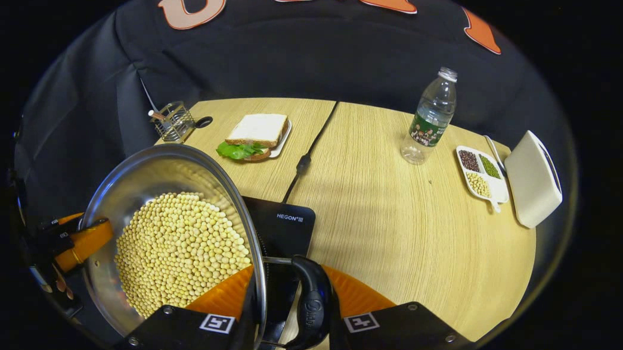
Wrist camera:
Prompt: I'd like the distance from the camera to the spot at pixel column 352, row 112. [metres] A rough figure will do.
Response: approximately 0.49 meters

Prompt: Depth to the spot at pixel column 400, row 217, please. [metres] A rough figure will do.
Response: approximately 0.28 meters

Prompt: What's the z-distance of the spot at pixel column 146, row 234 from the camera? [metres] A rough figure will do.
Response: approximately 0.16 meters

